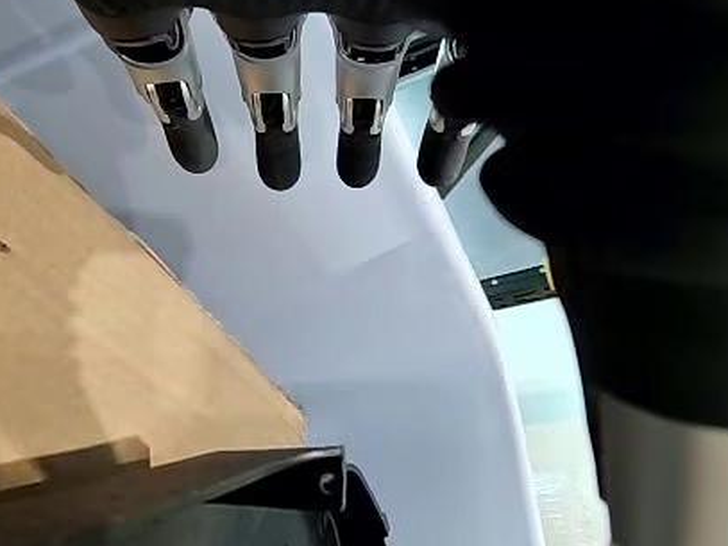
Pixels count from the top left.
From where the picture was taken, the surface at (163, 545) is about 124 mm away.
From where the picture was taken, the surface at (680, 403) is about 67 mm away.
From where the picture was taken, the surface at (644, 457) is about 72 mm away.
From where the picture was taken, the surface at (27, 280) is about 135 mm away.
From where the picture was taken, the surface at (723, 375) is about 62 mm away.
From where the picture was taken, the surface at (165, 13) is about 106 mm away.
